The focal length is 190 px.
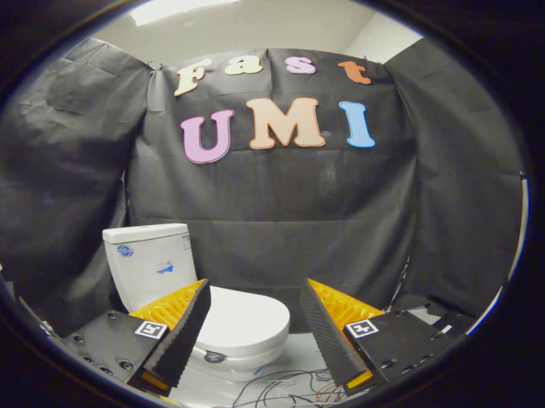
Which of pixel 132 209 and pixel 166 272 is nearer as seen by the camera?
pixel 166 272

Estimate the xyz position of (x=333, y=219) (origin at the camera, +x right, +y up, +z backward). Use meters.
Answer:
(0.278, -0.076, -0.810)

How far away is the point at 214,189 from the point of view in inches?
32.59

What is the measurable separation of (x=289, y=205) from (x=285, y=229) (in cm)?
12.5

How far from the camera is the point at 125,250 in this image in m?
0.45

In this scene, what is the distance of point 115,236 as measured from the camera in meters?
0.42

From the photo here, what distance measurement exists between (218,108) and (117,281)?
3.186ft

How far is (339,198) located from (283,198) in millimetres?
254

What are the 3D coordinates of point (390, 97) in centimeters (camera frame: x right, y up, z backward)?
(68.4, 69.6, -71.2)

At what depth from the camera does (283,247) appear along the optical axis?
32.17 inches

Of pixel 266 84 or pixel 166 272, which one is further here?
pixel 266 84

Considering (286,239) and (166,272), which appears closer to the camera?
(166,272)

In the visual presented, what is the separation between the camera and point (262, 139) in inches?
30.59

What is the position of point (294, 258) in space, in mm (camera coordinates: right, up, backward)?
(105, -283, -815)

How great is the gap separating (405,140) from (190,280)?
1.33m

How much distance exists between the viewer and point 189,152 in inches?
32.18

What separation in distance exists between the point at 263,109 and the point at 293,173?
37.5cm

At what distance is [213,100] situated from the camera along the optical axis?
0.79 metres

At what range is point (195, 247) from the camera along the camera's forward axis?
0.84 meters

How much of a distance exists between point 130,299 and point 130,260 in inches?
6.44

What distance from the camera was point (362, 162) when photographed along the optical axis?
0.77 meters
